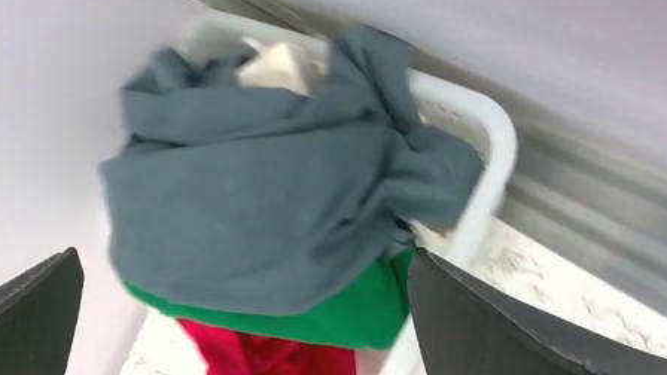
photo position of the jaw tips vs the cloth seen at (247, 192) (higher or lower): lower
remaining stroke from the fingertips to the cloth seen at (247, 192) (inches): 6.0
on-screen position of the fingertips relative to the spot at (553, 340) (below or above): above
